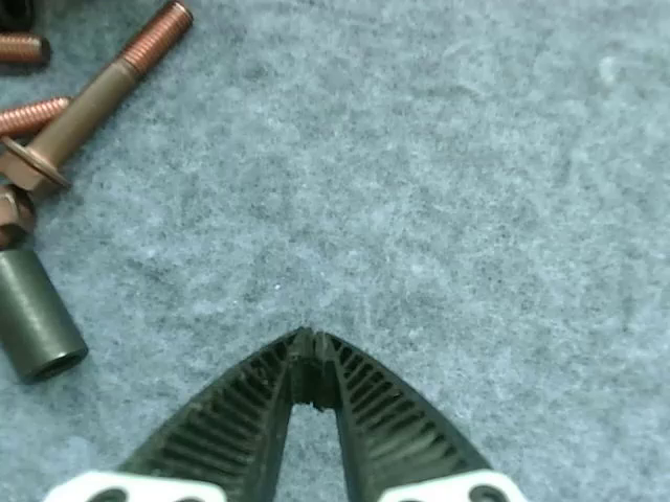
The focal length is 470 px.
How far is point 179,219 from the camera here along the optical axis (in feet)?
0.474

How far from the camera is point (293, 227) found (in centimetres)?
14.4

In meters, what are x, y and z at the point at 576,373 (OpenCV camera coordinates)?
(0.066, 0.035, 0.137)

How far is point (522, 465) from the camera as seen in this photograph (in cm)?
13.3

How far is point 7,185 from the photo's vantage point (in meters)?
0.138

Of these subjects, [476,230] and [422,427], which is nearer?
[422,427]

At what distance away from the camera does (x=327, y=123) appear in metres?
0.149

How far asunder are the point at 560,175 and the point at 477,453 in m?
0.096

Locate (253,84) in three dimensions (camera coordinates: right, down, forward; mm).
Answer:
(-30, -54, 152)

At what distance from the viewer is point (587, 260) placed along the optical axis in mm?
142

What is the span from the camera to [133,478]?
72 mm

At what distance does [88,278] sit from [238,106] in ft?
0.229

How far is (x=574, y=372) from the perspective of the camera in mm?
137

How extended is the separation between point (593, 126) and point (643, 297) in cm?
5.5

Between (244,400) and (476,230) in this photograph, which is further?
(476,230)

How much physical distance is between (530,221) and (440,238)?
28 mm

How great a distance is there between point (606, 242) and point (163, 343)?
135 mm

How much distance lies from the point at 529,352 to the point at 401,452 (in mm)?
69

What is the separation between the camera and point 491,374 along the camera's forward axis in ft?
0.449

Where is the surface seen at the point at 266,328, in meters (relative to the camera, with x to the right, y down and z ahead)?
(-0.024, 0.023, 0.139)

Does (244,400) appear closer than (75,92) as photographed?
Yes
